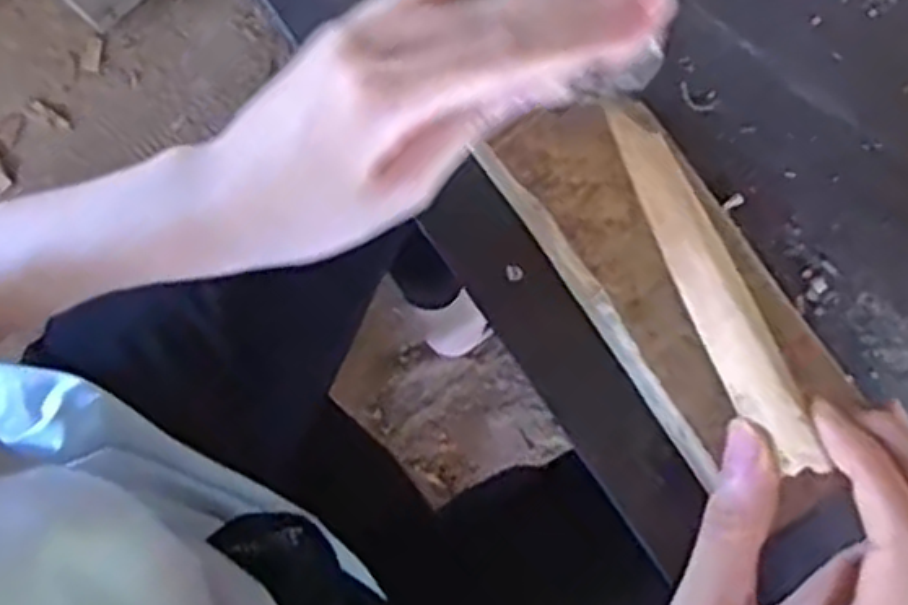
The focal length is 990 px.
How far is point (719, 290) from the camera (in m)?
0.31
